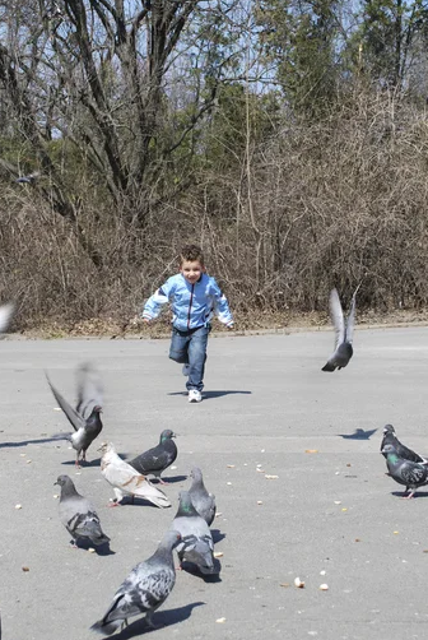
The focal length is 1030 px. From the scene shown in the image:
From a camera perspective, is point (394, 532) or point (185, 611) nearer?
point (185, 611)

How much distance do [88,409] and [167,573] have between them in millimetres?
4600

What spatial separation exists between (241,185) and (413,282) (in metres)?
4.32

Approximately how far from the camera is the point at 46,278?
2155 centimetres

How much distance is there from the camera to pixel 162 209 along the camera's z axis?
23888mm

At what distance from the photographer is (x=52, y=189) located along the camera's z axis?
22932 millimetres

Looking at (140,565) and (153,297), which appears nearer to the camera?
(140,565)

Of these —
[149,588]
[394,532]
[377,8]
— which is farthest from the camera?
[377,8]

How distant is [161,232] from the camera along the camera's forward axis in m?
23.0

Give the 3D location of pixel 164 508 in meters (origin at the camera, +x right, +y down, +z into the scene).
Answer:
(-0.33, 1.25, 6.85)

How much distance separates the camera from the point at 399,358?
15.3m

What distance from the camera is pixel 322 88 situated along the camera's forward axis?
90.8ft

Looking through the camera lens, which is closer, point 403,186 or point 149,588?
point 149,588

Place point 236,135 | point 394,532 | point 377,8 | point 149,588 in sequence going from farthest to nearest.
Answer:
point 377,8 > point 236,135 > point 394,532 > point 149,588

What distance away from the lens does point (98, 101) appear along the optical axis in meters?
23.9

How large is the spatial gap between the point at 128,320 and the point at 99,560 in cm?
1497

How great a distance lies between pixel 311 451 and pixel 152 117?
1668cm

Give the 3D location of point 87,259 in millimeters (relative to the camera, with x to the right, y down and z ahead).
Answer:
(-2705, -1291, 22045)

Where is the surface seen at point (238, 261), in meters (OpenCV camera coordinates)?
(0.52, -1.22, 21.79)

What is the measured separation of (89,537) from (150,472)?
5.74ft

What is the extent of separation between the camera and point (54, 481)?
7706 mm

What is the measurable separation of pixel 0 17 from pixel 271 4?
20.0 ft

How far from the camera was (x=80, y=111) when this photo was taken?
23.9 meters
